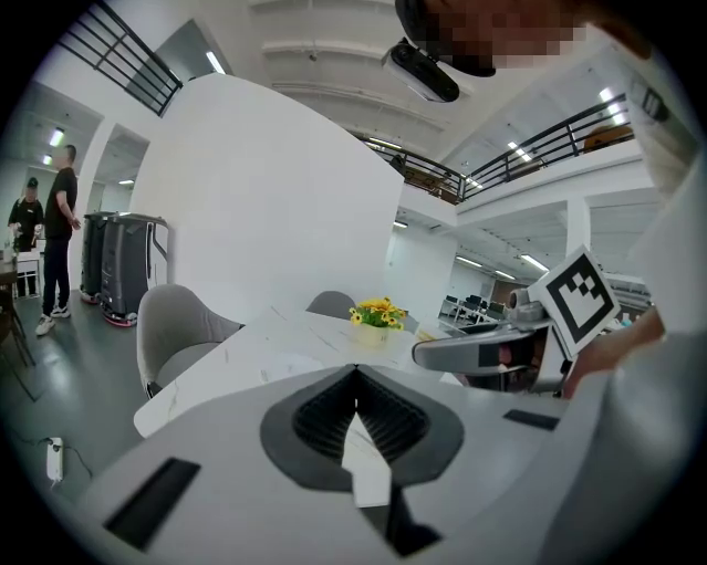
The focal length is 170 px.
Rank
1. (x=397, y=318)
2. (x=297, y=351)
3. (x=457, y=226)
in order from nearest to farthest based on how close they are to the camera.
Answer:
(x=297, y=351)
(x=397, y=318)
(x=457, y=226)

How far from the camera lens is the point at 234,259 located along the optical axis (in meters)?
1.56

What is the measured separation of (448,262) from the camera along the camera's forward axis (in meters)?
4.36

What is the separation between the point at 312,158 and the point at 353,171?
0.46 m

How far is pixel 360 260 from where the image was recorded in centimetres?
163.7

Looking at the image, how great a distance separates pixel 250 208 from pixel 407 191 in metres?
2.84

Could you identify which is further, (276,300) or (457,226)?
(457,226)

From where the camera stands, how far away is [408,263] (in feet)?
14.19

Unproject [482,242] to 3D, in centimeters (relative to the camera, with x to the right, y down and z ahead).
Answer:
(330.1, -101.9, 359.6)

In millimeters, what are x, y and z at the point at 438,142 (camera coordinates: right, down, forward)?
(2877, -4766, 4312)

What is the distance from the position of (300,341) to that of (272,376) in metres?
0.19

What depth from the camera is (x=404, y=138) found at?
477.1 cm

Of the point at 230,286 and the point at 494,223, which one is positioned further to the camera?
the point at 494,223

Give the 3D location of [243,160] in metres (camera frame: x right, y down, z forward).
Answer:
(-1.224, -1.363, 1.430)

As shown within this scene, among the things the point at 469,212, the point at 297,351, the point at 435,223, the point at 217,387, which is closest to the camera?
the point at 217,387

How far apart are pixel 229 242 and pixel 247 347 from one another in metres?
1.68

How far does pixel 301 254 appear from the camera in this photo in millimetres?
1605

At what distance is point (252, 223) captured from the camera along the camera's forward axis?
1535 mm

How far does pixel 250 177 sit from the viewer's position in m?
1.47

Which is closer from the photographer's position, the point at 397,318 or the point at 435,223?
the point at 397,318

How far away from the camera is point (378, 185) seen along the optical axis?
155.5cm

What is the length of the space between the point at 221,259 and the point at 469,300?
6.39 meters

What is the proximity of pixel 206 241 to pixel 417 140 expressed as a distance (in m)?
6.77
